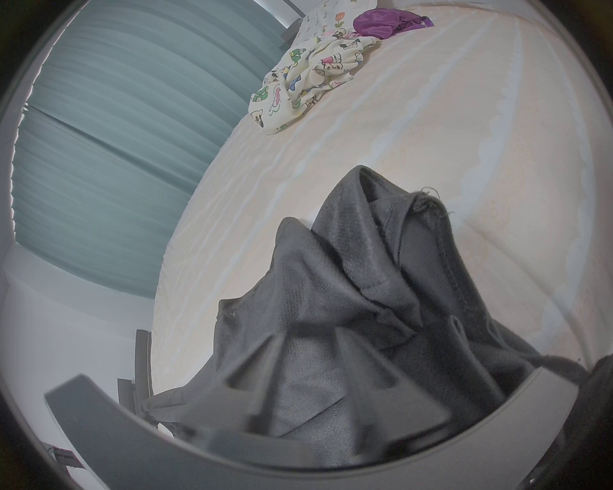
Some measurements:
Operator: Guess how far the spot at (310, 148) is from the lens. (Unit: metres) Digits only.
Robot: 0.180
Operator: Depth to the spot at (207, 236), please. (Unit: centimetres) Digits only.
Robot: 32.6
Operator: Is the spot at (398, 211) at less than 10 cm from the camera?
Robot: Yes.
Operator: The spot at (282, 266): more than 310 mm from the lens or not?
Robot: No.
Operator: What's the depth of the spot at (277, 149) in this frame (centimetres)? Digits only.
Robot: 24.1
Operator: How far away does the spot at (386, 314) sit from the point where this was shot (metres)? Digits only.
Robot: 0.087
